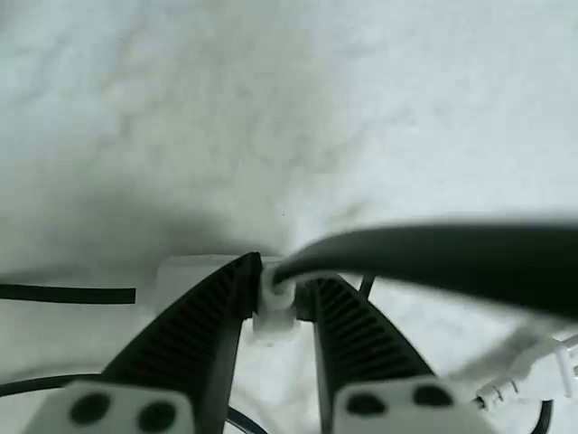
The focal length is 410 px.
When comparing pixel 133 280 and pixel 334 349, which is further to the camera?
pixel 133 280

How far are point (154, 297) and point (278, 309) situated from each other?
0.056m

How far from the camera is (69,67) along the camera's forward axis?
0.140 meters

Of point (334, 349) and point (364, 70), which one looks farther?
point (364, 70)

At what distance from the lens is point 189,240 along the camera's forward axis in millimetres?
148

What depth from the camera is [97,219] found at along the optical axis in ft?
0.472

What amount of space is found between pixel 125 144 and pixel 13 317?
0.072 metres

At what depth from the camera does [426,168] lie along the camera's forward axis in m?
0.157

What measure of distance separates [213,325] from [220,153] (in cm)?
6.9

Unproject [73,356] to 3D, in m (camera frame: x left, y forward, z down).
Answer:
(0.079, 0.145, 0.049)

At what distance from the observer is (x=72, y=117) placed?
5.56 inches

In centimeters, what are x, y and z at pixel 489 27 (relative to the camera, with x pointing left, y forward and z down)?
(-7.4, 15.7, -7.3)

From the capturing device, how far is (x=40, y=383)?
5.61 inches

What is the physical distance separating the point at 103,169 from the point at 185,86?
0.135 ft

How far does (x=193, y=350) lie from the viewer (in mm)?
91

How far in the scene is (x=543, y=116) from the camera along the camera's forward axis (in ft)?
0.530

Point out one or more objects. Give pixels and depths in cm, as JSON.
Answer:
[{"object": "small white two-prong plug", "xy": [273, 313], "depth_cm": 11.7}, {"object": "white outlet block", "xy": [186, 274], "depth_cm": 14.0}]

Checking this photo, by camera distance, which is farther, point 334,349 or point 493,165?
point 493,165
